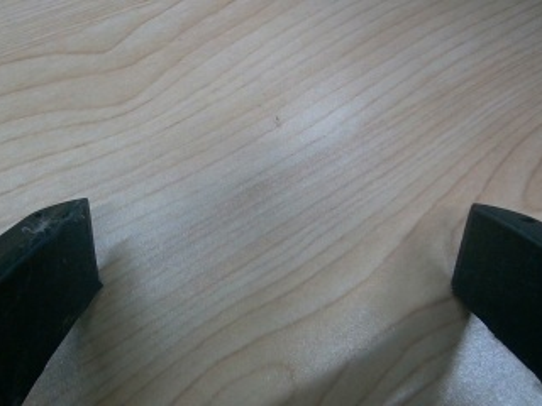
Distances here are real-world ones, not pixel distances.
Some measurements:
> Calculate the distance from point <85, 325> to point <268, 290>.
~4.7 centimeters.
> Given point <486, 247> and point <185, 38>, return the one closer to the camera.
Point <486, 247>.
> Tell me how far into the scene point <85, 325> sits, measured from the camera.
~8.7 centimeters.
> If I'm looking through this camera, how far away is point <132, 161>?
~10.7 centimeters.
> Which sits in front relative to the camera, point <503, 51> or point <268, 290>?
Point <268, 290>.
